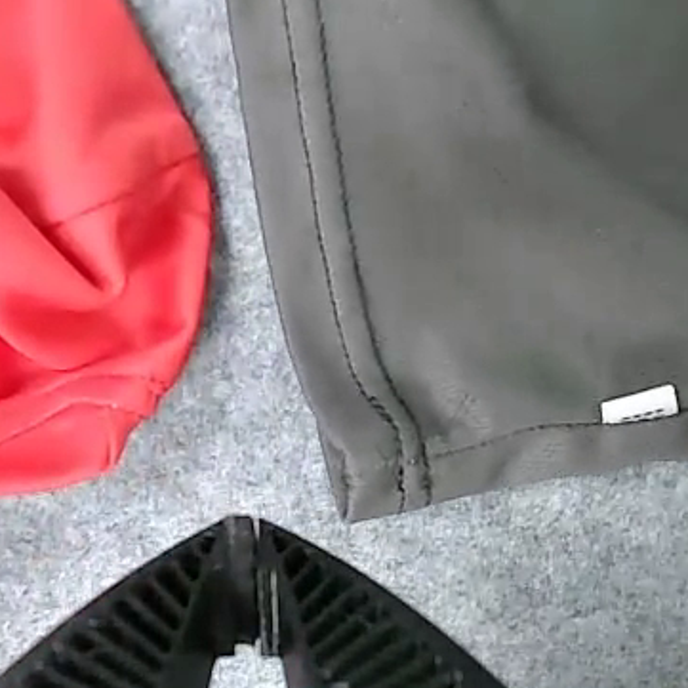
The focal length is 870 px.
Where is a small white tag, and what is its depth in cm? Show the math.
Pixel: (656, 403)
Edges: (603, 413), (678, 398)
Size in pixels = √((678 - 603)² + (413 - 398)²) = 76 px
Real size ≈ 1.8 cm
Depth = focal length · real size / size in pixels = 870 · 1.8 / 76 = 20.6 cm
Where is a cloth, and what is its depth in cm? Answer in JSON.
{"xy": [2, 372], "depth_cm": 19.4}
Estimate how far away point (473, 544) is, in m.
0.215
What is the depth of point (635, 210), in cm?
19.8
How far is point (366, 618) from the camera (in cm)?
10.5
